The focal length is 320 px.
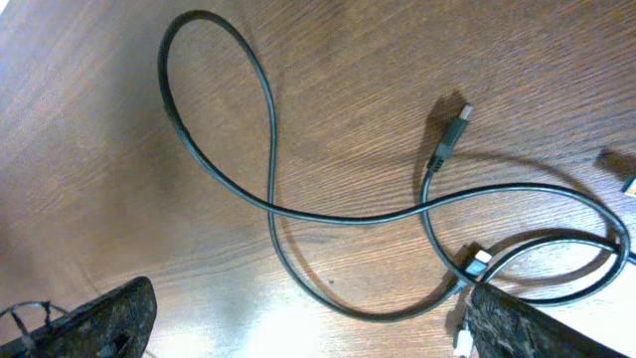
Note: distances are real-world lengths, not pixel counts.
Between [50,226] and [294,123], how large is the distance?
0.486 m

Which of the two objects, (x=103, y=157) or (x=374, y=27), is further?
(x=103, y=157)

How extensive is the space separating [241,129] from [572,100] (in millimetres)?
263

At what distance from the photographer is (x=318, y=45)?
0.265 m

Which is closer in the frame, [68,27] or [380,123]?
[380,123]

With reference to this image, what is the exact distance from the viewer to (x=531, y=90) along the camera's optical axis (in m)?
0.215

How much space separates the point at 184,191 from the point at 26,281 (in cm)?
49.7

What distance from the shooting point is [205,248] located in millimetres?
381

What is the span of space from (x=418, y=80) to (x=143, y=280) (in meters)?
0.222

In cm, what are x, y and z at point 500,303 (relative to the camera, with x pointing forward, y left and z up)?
(8.1, -4.7, -3.2)

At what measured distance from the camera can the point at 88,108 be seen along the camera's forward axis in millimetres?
404

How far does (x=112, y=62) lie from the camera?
1.200 ft

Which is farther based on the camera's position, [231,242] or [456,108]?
[231,242]

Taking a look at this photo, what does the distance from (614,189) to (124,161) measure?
1.561 ft

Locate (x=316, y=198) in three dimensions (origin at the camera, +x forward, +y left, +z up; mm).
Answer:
(302, -1, -18)

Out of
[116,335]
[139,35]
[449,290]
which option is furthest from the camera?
[139,35]

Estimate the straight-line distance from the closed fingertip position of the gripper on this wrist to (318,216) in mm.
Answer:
162

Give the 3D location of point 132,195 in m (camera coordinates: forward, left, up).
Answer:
(0.411, 0.234, -0.022)

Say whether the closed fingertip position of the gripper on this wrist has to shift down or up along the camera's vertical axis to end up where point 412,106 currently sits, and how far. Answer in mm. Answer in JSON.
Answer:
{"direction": "up", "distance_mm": 90}

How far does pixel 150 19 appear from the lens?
12.92 inches

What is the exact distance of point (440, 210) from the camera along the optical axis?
259mm

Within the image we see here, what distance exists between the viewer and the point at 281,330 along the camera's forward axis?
0.366 metres

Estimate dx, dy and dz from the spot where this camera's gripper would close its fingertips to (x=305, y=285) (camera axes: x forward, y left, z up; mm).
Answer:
(239, 10, -76)

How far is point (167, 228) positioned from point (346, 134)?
0.264 meters

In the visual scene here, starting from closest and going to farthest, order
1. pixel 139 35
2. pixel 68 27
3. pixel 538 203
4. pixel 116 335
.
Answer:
pixel 116 335, pixel 538 203, pixel 139 35, pixel 68 27

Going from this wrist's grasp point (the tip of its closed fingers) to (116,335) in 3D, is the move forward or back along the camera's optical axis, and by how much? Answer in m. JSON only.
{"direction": "back", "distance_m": 0.018}

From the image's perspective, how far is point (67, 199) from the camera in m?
0.478
